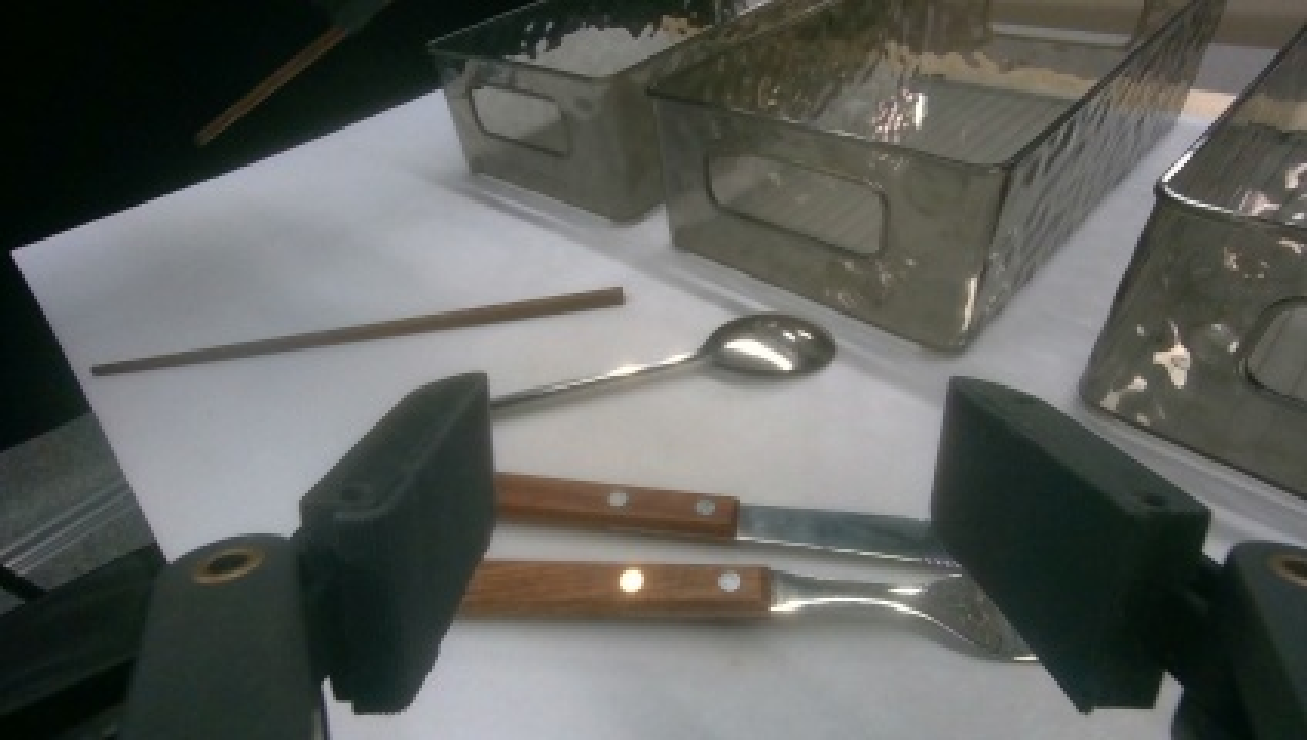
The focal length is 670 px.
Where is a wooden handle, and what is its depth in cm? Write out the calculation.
Position in the image: (519, 590)
Opposite edges: (614, 565), (614, 615)
Size in pixels = 615 - 565 = 50 px
Real size: about 1.3 cm
Distance from the camera = focal length * real size / size in pixels = 670 * 1.3 / 50 = 17.4 cm
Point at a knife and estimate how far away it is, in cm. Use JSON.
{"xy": [618, 507], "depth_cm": 20.7}
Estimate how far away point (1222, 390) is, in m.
0.186
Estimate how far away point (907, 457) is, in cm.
22.0
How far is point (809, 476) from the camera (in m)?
0.219
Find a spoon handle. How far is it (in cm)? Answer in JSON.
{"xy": [633, 371], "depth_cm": 26.5}
